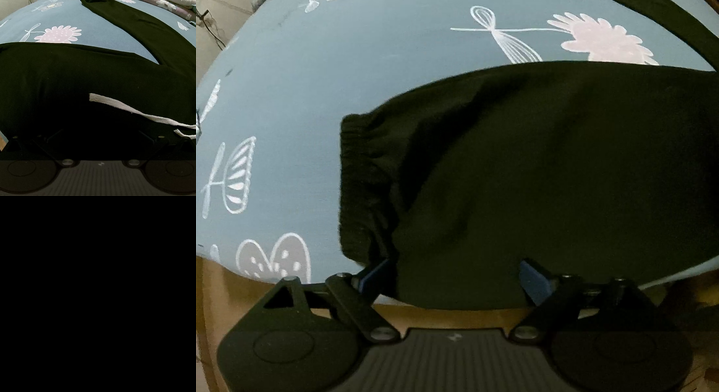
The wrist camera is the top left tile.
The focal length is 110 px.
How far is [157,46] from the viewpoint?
0.766 ft

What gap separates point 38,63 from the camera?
19.7 cm

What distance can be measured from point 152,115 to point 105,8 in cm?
45.6

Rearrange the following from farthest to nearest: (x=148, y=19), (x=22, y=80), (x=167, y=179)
(x=148, y=19) > (x=22, y=80) > (x=167, y=179)

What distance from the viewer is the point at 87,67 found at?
0.186 metres

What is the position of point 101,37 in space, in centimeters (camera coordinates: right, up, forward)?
(0.7, 15.0, 24.9)

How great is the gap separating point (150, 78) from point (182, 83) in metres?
0.070

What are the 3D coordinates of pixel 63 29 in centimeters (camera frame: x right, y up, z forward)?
(-10.2, 20.3, 27.4)

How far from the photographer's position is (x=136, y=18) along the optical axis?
31.6cm

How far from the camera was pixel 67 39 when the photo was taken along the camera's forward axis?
0.813 ft

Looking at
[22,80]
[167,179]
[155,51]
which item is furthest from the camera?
[155,51]

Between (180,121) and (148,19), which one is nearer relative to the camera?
(180,121)

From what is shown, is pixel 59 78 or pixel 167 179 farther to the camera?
pixel 59 78

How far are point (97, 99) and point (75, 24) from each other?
267mm

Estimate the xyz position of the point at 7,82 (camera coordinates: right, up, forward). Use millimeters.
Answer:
(-189, 36, 178)

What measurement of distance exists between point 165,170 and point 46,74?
20.3 centimetres

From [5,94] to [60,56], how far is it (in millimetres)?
135

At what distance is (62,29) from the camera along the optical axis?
10.71 inches

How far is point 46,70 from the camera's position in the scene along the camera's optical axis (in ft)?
0.604

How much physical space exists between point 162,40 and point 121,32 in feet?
0.397

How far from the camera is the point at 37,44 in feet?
0.777

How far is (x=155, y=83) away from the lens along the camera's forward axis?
0.170 m

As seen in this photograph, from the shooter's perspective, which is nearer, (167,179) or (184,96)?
(167,179)
